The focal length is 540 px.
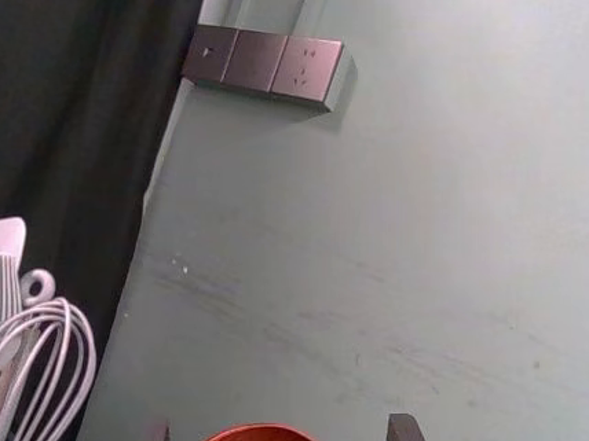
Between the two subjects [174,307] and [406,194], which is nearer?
[406,194]

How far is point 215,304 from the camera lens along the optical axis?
2.704 ft

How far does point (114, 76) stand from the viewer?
2.736ft

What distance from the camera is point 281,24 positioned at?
84.6 cm

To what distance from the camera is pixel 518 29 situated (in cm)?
69.5

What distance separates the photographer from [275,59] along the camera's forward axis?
793 millimetres

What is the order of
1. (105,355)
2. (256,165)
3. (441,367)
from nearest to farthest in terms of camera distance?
(441,367) → (256,165) → (105,355)

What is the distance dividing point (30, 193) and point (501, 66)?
0.68 m

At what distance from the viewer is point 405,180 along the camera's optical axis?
2.389 feet

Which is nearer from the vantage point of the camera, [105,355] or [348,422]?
[348,422]

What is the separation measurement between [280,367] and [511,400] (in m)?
0.29

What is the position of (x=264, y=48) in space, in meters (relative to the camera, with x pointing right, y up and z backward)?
(-0.045, 0.253, -0.804)

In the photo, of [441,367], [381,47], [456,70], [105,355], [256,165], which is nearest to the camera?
[441,367]

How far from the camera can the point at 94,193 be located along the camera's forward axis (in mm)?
847

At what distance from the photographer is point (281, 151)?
2.670 ft

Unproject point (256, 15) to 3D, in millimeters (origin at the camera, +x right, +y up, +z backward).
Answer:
(-62, 327, -869)

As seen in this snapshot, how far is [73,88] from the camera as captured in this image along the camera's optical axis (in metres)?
0.80

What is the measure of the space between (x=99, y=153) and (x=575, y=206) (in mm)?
663

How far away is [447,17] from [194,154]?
0.42m

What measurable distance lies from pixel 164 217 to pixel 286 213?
0.23 m

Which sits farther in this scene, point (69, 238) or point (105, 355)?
point (105, 355)

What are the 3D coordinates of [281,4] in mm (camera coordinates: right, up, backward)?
(-22, 336, -852)

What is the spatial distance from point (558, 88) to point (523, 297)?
0.813 feet
